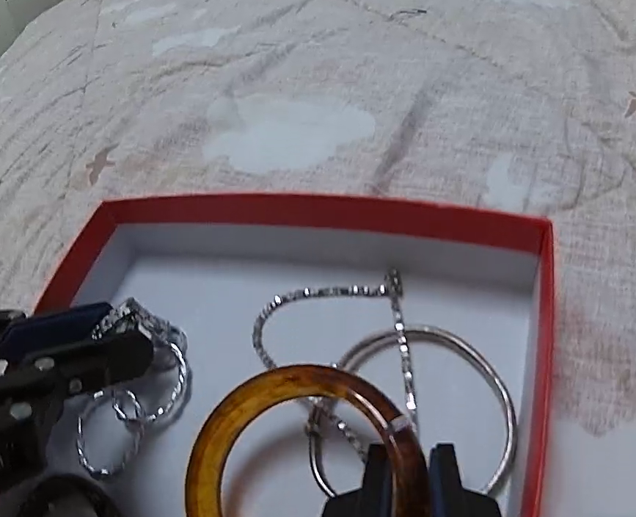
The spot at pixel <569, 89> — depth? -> 24 cm
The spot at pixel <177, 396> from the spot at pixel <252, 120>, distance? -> 18 cm
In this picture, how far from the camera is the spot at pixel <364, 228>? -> 16 cm
